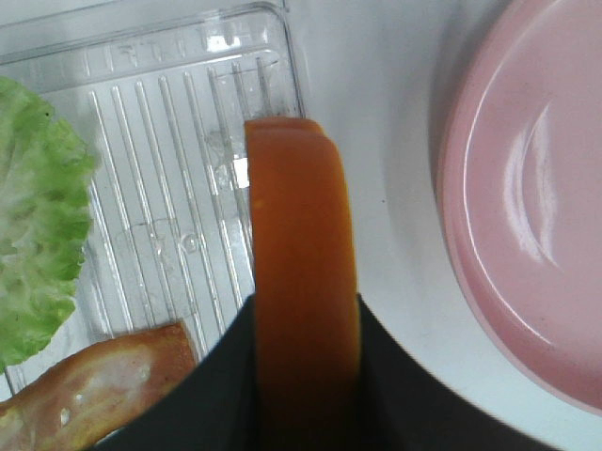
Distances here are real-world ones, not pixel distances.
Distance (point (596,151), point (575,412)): 128 millimetres
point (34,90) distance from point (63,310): 98 millimetres
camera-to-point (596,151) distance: 204 millimetres
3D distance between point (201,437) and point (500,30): 177 millimetres
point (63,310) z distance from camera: 198 millimetres
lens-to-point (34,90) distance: 209 millimetres
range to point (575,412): 230 millimetres
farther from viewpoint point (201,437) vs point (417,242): point (417,242)
